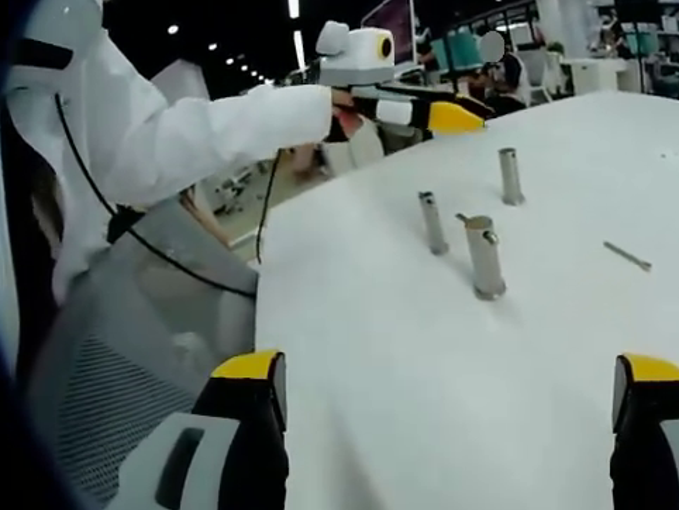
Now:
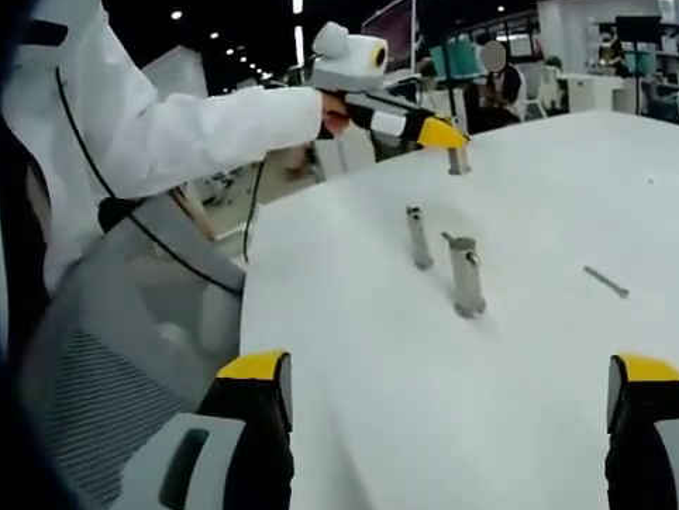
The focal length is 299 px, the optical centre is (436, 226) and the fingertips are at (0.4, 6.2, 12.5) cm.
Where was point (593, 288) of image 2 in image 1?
[612, 264]
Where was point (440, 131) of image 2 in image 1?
[451, 115]
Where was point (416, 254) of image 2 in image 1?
[431, 240]
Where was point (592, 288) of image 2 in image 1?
[612, 264]
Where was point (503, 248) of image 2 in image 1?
[521, 230]
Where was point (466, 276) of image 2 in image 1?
[485, 257]
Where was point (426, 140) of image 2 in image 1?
[436, 126]
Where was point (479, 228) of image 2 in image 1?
[495, 211]
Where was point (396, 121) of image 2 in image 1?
[403, 109]
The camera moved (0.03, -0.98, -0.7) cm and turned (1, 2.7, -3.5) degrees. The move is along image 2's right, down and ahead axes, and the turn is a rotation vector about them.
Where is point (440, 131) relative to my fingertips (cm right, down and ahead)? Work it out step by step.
Match in image 1: (451, 115)
Lens distortion: too large to triangulate
Depth ≈ 28.9 cm
Right of the camera ≈ 0.4 cm
Down from the camera ≈ -9.5 cm
From the fingertips = (right, down, depth) - fingertips = (0.4, -9.5, 28.9) - (0.4, 6.2, 12.5) = (0.0, -15.7, 16.4) cm
Between the fingers? no
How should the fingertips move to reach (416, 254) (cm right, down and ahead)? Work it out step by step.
Match in image 1: (431, 240)
Lens distortion: small
With the camera's turn undone = (431, 240) rotated by (-1, -2.7, 3.5) degrees = (416, 245)
Disparity in y = 245 - 254 = -9 px, too small to triangulate
Depth ≈ 29.6 cm
Right of the camera = (x - centre x) · depth / focal length = (416 - 436) · 29.6 / 299 = -2.0 cm
Down from the camera = (y - centre y) · depth / focal length = (254 - 226) · 29.6 / 299 = 2.8 cm
From the fingertips = (right, down, depth) - fingertips = (-2.0, 2.8, 29.6) - (0.4, 6.2, 12.5) = (-2.4, -3.4, 17.1) cm
Between the fingers? no
